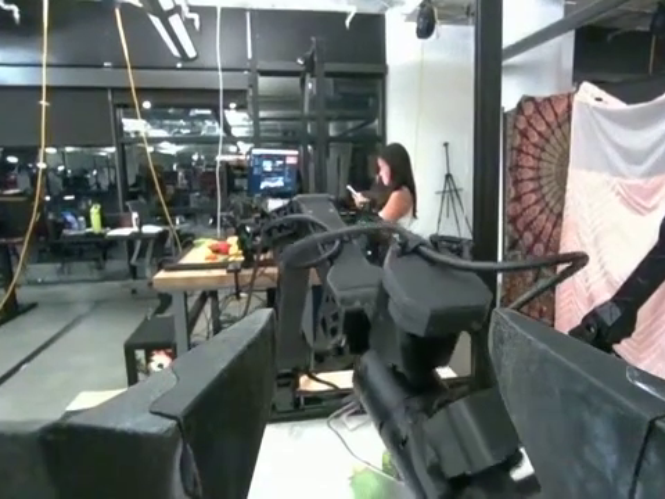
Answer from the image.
[request] Guess how far pixel 57,74 is from the lens. No need to be exact.
[reply] 405 centimeters
[request] Tell which is farther away: pixel 423,122 or pixel 284,179.
[reply] pixel 423,122
[request] Let me know the depth of pixel 14,175. No need to be exact.
[reply] 396 centimeters
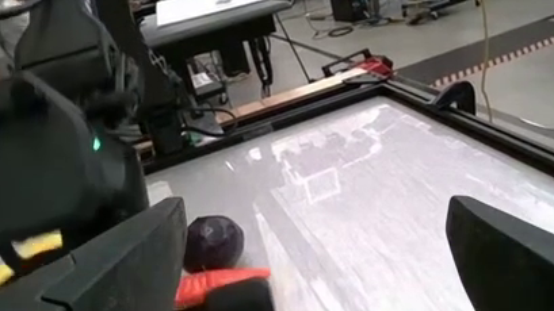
[request] Guess how far pixel 348,162 is from the lens. No need to be exact.
[reply] 57 centimeters
[request] Tell which is farther away: pixel 268,203 or pixel 84,203.
[reply] pixel 268,203
[request] Let me know the depth of pixel 283,303. No need to be exact.
[reply] 37 centimeters
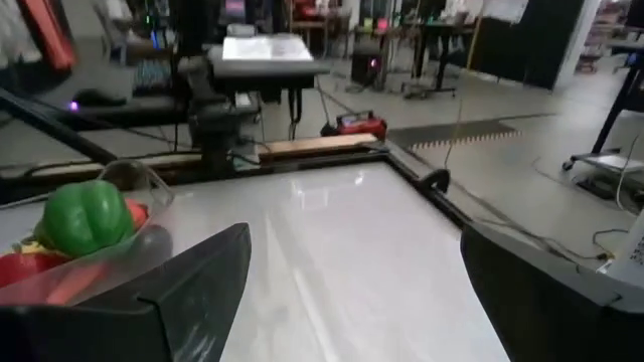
[request] Guess how far pixel 104,303 is from the lens. No need to be exact.
[reply] 6 centimeters
[request] Tell which is farther away: pixel 595,73 or pixel 116,268.
[reply] pixel 595,73
[request] Let me know the depth of pixel 579,93. No need to be exact.
[reply] 540 centimeters
